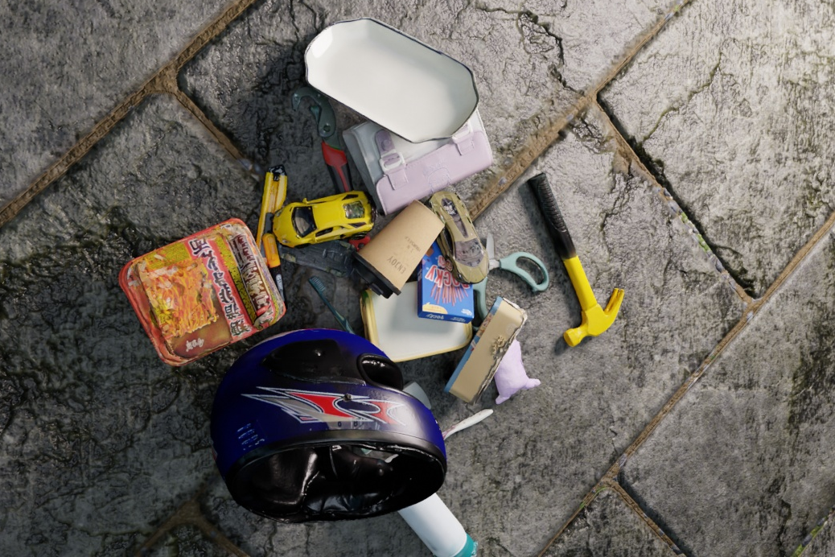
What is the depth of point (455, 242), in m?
1.13
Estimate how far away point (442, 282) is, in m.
1.14
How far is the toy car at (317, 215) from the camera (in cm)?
108.9
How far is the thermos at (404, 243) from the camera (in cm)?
109.5
